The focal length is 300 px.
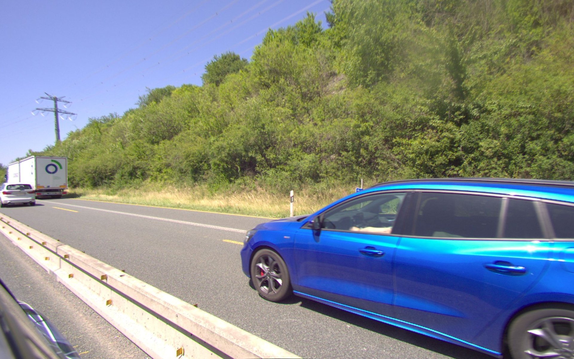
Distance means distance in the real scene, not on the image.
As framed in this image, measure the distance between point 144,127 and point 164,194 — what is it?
11.6 metres

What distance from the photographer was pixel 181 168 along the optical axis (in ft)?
74.1

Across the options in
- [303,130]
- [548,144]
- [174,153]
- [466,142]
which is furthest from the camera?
[174,153]

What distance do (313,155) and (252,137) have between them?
475 centimetres

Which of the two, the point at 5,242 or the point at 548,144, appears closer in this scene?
the point at 5,242

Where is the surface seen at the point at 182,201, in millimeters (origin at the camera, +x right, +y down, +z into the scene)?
(-6643, 1466, 19728)

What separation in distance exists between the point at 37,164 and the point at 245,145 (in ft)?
70.9

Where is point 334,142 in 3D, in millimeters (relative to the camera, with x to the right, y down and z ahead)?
(2558, -1748, 14760)

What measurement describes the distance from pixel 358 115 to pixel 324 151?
3.46 meters

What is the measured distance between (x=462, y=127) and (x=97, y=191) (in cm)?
3691

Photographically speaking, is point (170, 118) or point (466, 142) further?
point (170, 118)

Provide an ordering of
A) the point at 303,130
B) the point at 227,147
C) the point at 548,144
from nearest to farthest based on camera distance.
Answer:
1. the point at 548,144
2. the point at 303,130
3. the point at 227,147

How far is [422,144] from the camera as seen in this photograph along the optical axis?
1169 cm

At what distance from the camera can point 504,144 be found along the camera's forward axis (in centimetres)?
992

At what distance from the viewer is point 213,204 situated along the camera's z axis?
626 inches

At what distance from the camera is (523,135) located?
381 inches

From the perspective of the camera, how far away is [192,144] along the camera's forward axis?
22365 mm

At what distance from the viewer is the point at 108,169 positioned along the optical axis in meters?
31.3

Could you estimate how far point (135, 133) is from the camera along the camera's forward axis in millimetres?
32273

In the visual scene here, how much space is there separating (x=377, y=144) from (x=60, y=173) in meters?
28.9

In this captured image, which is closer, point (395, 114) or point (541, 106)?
point (541, 106)

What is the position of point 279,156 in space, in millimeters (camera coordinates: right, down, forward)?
(-158, -1209, 16746)

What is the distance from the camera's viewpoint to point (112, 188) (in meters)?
32.3
